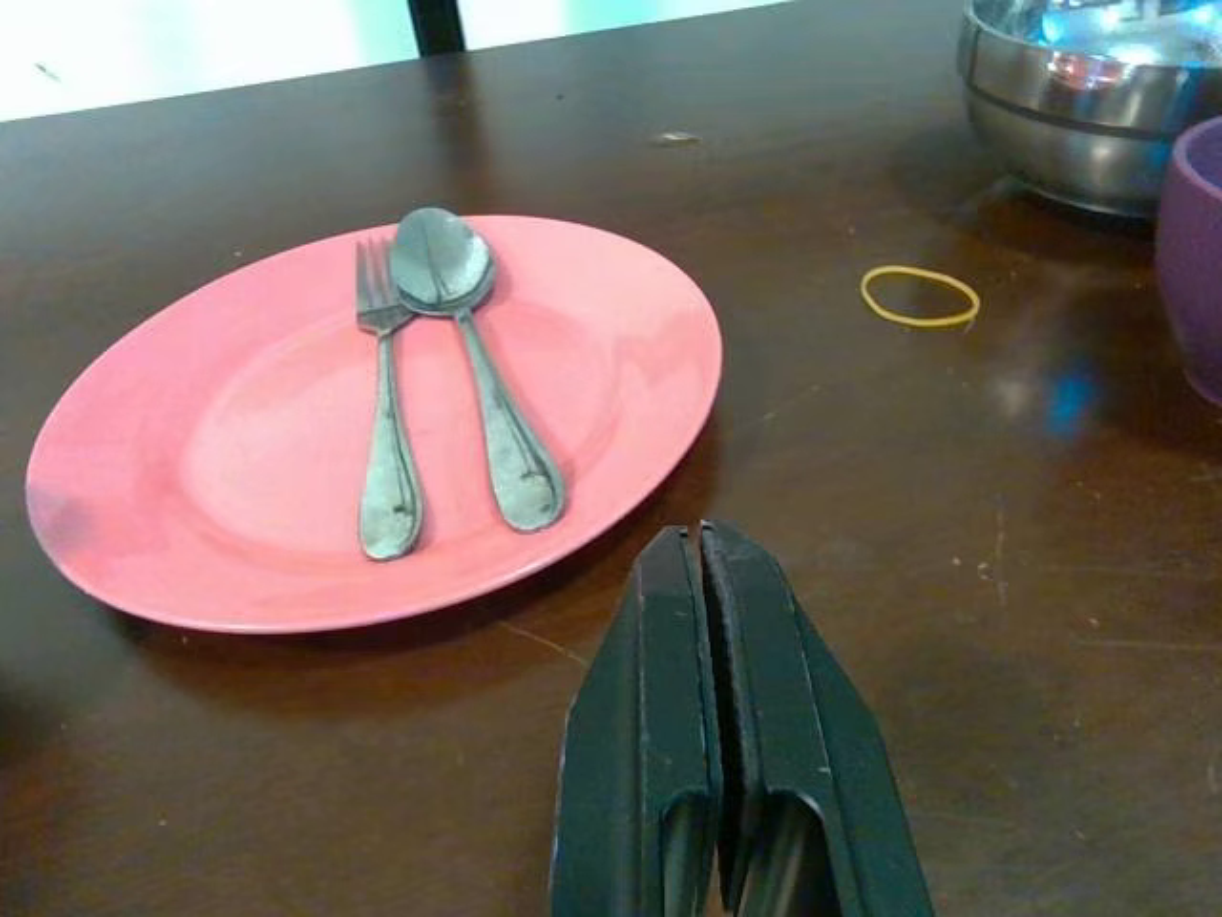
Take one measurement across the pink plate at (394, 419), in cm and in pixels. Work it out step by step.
Real size ≈ 21.0 cm
Opposite edges: (33, 528), (717, 323)
Size in pixels = √((717 - 33)² + (528 - 323)²) = 714 px
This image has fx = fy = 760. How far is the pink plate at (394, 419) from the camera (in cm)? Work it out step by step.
Distance from the camera = focal length · real size / size in pixels = 760 · 21.0 / 714 = 22.4 cm
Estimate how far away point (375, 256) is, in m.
0.313
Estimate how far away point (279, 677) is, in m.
0.191
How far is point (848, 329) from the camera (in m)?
0.283
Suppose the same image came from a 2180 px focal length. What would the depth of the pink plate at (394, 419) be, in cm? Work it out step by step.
Distance from the camera = focal length · real size / size in pixels = 2180 · 21.0 / 714 = 64.1 cm
